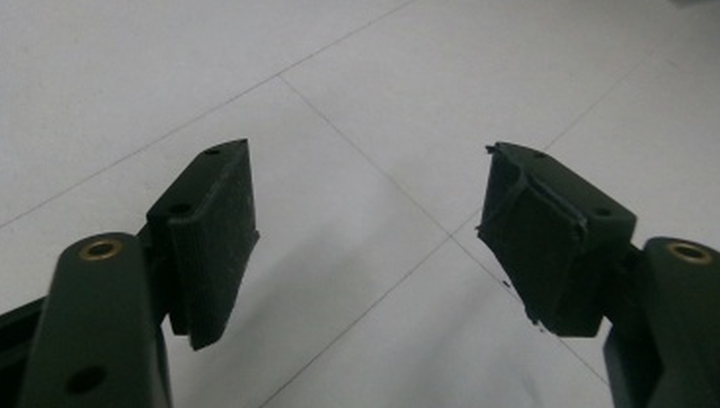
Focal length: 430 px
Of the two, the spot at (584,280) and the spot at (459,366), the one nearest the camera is the spot at (584,280).
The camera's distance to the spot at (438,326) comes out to 12.7 centimetres.
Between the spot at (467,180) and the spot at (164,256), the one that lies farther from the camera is the spot at (467,180).
